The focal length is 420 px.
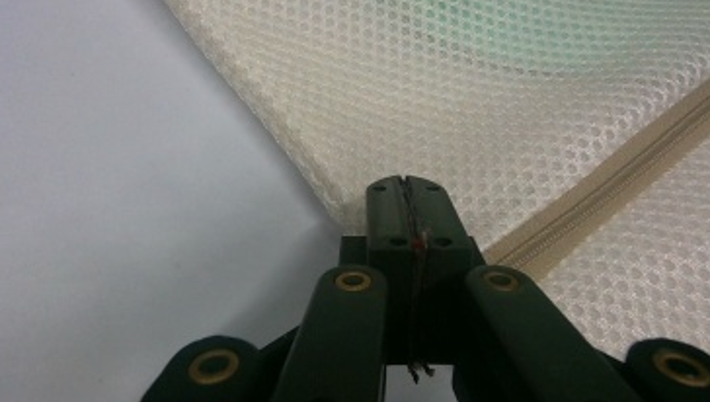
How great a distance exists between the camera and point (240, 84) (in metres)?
0.132

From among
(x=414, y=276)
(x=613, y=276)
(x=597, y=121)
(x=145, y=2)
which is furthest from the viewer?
(x=145, y=2)

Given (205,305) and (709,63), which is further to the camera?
(709,63)

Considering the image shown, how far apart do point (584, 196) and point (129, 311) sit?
0.393 ft

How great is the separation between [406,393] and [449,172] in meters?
0.056

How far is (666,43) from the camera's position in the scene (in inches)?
5.84

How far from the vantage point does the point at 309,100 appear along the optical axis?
132 mm

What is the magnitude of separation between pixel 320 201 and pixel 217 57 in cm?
6.0

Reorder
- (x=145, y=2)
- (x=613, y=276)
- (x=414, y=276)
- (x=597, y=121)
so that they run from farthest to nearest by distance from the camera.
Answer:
(x=145, y=2)
(x=597, y=121)
(x=613, y=276)
(x=414, y=276)

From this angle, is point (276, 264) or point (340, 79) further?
point (340, 79)

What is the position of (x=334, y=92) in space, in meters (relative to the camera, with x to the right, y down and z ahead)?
(-0.006, -0.035, 0.135)

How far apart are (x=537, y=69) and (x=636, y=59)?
35mm

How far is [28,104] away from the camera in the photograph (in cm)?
12.8

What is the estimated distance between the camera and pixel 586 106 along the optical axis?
0.447ft

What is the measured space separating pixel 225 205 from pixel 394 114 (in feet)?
0.194

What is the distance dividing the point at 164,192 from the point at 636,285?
0.124 metres

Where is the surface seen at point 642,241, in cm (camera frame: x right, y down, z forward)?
(7.6, 1.1, 10.9)

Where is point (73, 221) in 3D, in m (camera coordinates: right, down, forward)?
(-0.075, 0.005, 0.114)

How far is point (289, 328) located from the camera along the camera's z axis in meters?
0.107

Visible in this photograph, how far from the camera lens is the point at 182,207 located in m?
0.117

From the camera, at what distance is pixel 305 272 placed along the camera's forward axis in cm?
11.2

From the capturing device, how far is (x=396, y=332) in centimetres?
7.8
